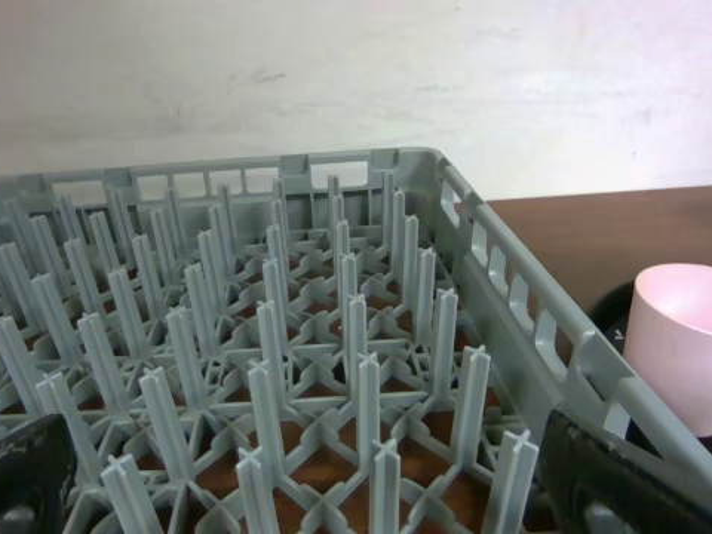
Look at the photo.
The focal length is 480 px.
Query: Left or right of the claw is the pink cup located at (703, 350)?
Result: right
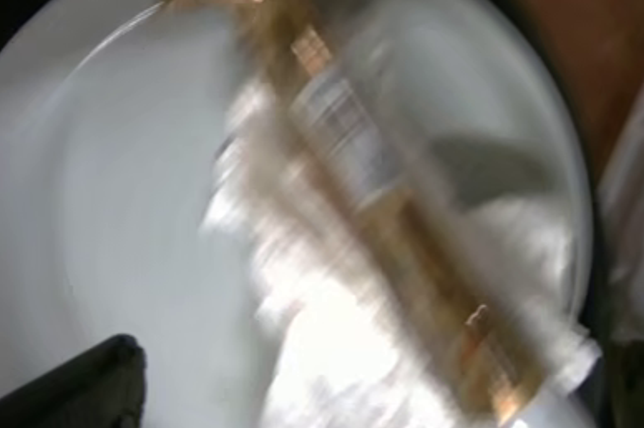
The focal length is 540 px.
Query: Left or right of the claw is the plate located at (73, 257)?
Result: left
